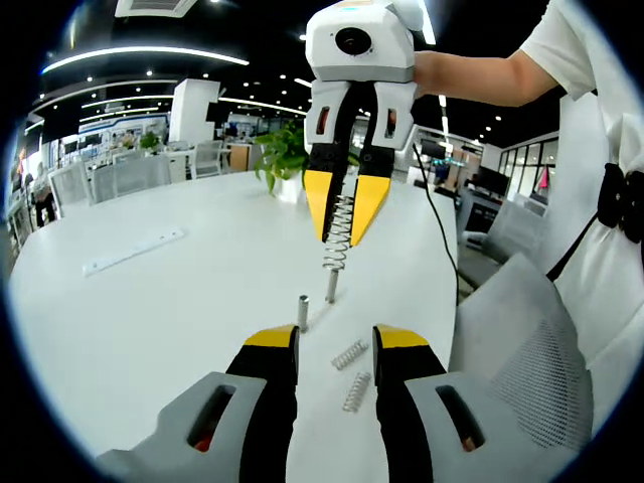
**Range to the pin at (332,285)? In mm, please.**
About 306 millimetres.

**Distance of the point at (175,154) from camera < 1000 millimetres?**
Nope

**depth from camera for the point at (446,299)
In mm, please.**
Roughly 356 millimetres.

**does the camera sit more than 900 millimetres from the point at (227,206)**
Nope

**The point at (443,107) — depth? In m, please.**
Roughly 4.486 metres.

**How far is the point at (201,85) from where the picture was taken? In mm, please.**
It's roughly 3738 millimetres from the lens.

